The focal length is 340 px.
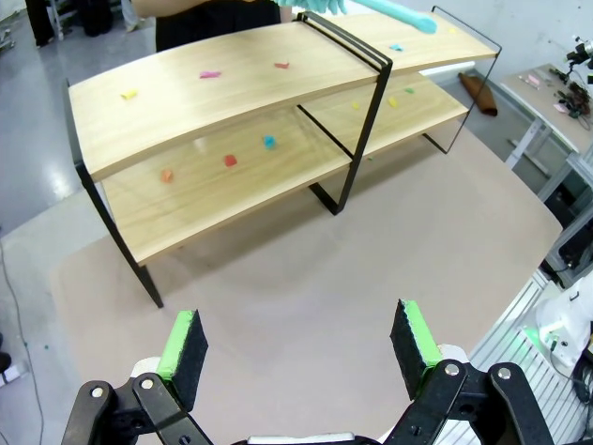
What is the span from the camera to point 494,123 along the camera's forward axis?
2712mm

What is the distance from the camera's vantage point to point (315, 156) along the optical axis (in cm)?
58.5

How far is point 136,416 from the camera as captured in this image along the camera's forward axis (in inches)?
3.22

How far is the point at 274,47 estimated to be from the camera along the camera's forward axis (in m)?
0.447

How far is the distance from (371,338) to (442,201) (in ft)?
1.314

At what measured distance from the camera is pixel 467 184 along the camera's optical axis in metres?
0.828

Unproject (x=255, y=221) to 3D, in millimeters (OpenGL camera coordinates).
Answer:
(-83, 3, -688)

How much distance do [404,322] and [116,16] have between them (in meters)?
4.363

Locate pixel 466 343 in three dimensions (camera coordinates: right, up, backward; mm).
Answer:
(334, -236, -583)

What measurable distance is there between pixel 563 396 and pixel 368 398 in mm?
659

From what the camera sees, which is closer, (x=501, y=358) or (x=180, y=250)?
(x=180, y=250)

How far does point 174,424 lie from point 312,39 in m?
0.523

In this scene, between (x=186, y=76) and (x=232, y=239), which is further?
(x=232, y=239)

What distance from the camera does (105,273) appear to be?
581 millimetres

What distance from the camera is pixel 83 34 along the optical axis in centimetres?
286.2

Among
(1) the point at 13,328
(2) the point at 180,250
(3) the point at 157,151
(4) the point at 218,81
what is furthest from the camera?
(1) the point at 13,328

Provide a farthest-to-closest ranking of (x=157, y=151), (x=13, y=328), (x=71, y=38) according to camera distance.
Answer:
(x=71, y=38)
(x=13, y=328)
(x=157, y=151)

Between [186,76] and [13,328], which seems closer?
[186,76]

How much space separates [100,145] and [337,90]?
0.292m

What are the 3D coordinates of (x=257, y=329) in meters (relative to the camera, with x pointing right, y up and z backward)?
(-0.067, -0.183, -0.564)

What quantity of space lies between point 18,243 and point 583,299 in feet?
8.198

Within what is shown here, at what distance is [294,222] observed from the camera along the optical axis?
27.47 inches

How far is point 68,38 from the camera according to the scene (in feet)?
9.200
